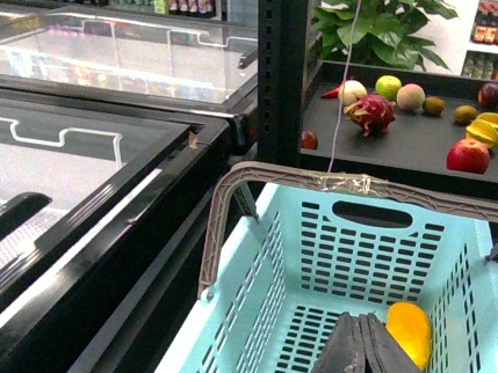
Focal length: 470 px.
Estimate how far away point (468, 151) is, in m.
1.082
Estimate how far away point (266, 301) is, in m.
0.601
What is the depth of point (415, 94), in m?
1.426
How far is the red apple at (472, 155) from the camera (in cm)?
108.1
